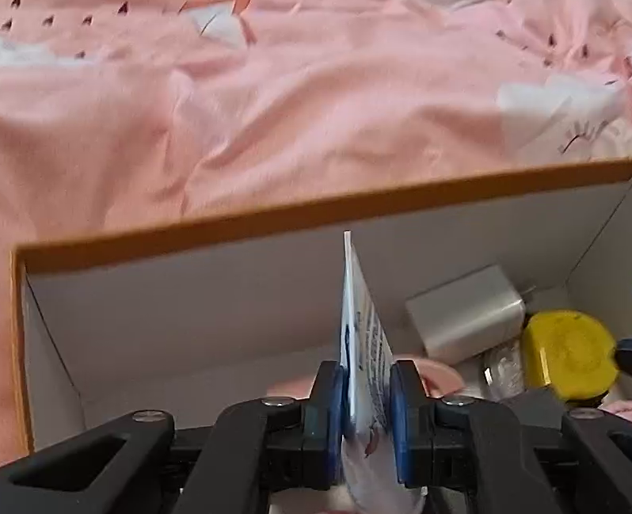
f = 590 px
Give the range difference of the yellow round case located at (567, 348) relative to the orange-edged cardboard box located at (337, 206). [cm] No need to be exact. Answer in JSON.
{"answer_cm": 7}
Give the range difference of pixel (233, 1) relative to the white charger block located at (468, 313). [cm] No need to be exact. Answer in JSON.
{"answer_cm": 24}
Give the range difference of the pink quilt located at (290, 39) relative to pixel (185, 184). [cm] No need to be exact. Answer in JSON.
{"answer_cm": 14}
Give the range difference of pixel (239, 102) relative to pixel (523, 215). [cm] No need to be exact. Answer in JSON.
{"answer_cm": 10}
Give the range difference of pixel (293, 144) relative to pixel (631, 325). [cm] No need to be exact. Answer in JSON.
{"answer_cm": 6}
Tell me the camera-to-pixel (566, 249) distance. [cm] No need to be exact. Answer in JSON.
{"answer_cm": 31}
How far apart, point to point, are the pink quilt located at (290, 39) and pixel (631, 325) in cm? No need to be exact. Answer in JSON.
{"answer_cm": 36}
